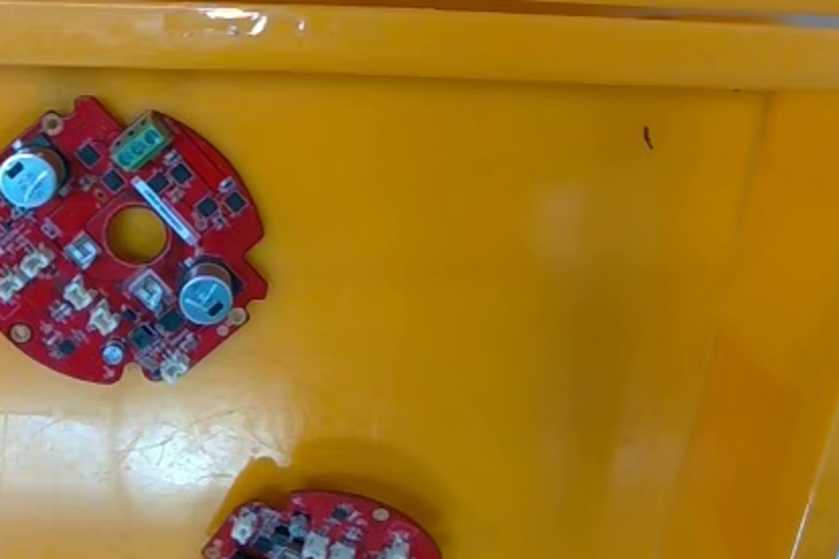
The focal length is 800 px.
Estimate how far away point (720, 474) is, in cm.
27.9
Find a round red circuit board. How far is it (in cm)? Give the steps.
Pixel: (57, 280)
Edge pixels: (23, 134), (203, 356)
Apparent span = √((203 - 23)² + (356 - 134)²) = 286 px
Physical span ≈ 9.0 cm
Depth = focal length · physical span / apparent span = 800 · 9.0 / 286 = 25.2 cm
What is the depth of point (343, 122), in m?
0.249
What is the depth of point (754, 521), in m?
0.258
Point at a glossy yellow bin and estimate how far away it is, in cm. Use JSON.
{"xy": [529, 217], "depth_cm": 26.3}
